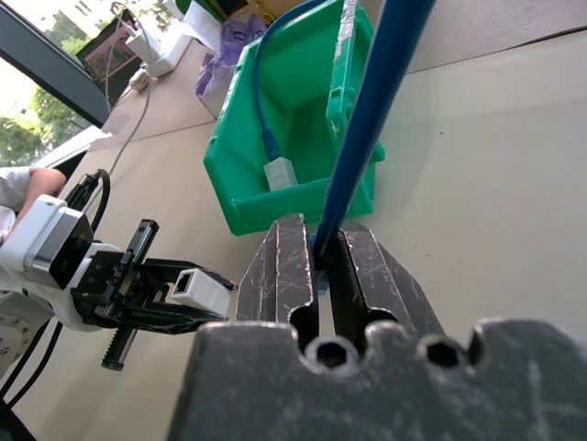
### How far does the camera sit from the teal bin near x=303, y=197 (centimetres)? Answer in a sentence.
The teal bin near x=303, y=197 is at a depth of 25.4 cm.

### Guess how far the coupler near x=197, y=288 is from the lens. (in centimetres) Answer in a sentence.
In this image, the depth of the coupler near x=197, y=288 is roughly 22.7 cm.

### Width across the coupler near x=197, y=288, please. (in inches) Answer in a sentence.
The span of the coupler near x=197, y=288 from edge to edge is 0.9 in.

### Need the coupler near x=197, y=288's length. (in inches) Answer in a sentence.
At full length, the coupler near x=197, y=288 measures close to 1.5 in.

